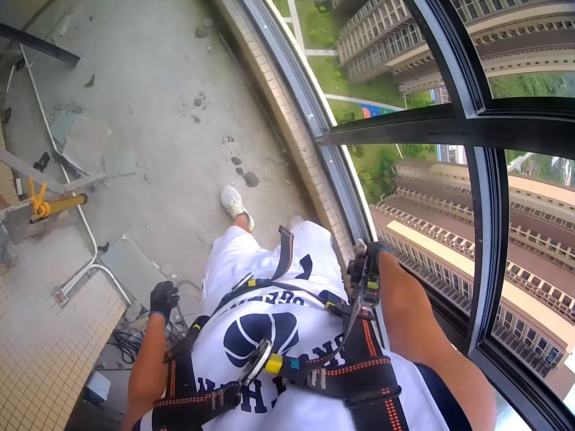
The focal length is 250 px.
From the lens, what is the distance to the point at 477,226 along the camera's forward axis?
1.261ft

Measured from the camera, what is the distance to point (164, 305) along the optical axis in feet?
1.961

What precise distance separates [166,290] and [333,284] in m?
0.469

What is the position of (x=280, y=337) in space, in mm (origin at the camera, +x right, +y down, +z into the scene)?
(-6, 157, 288)

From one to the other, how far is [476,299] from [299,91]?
1.073m

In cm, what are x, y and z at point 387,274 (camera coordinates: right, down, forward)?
(24.4, 14.2, 54.5)

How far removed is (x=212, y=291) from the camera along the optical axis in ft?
1.843

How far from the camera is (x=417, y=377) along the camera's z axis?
0.592 ft

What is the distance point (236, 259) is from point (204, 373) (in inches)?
16.61

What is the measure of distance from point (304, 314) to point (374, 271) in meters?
0.443

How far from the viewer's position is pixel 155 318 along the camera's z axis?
0.526 m

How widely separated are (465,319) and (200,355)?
0.817m

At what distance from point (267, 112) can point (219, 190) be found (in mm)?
515

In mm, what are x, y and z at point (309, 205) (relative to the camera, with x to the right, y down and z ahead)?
(130, -59, 1447)

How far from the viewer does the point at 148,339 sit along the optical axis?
0.454 metres

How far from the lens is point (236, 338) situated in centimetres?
28.8

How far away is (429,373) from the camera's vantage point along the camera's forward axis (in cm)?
18.2

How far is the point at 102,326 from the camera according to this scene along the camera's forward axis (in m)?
1.031
